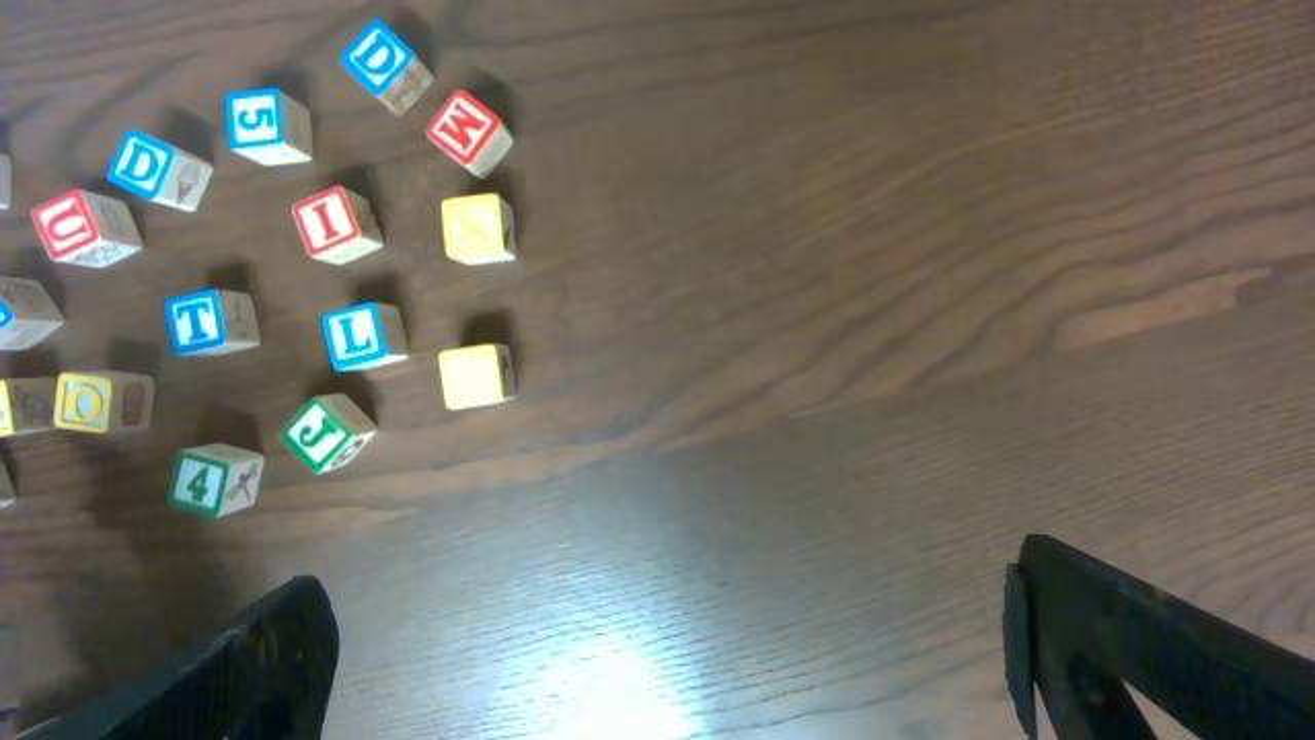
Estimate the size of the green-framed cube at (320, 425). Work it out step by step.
Actual span ≈ 3.6 cm
Edges: (303, 408), (352, 457)
Span in pixels = sqrt((352 - 303)^2 + (457 - 408)^2) = 69 px
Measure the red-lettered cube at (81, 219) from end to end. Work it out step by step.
Actual span ≈ 4.2 cm
Edges: (70, 191), (102, 267)
Span in pixels = sqrt((102 - 70)^2 + (267 - 191)^2) = 82 px
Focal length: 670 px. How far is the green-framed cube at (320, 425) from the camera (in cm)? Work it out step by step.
Distance from the camera = focal length * actual span / span in pixels = 670 * 3.6 / 69 = 35.0 cm
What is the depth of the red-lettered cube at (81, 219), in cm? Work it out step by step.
Distance from the camera = focal length * actual span / span in pixels = 670 * 4.2 / 82 = 34.3 cm
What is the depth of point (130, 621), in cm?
38.8
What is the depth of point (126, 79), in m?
0.384
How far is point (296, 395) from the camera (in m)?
0.382
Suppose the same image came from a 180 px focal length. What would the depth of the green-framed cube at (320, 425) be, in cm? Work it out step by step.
Distance from the camera = focal length * actual span / span in pixels = 180 * 3.6 / 69 = 9.4 cm
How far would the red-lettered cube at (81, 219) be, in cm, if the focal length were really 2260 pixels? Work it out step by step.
Distance from the camera = focal length * actual span / span in pixels = 2260 * 4.2 / 82 = 115.8 cm
